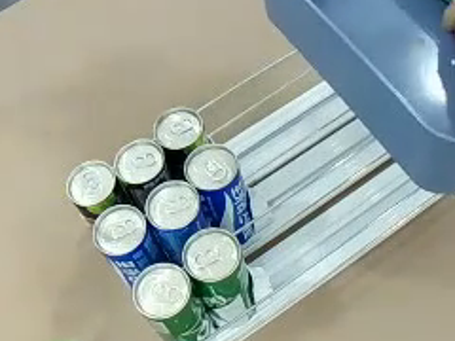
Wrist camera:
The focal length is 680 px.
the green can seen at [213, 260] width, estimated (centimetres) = 4.9
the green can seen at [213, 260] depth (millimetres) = 592
